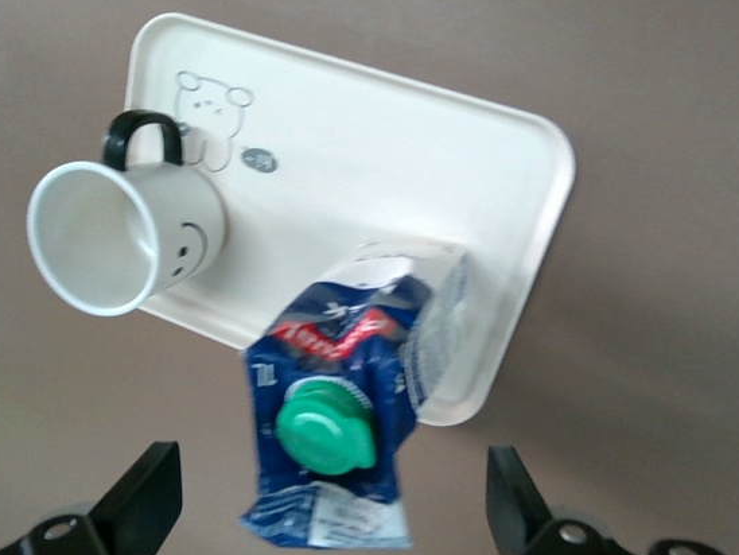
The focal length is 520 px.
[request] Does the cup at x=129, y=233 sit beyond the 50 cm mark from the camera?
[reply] No
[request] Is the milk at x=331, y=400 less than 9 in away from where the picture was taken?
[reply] Yes
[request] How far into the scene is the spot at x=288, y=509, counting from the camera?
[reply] 18.9 cm
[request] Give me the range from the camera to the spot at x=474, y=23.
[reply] 31.1 cm
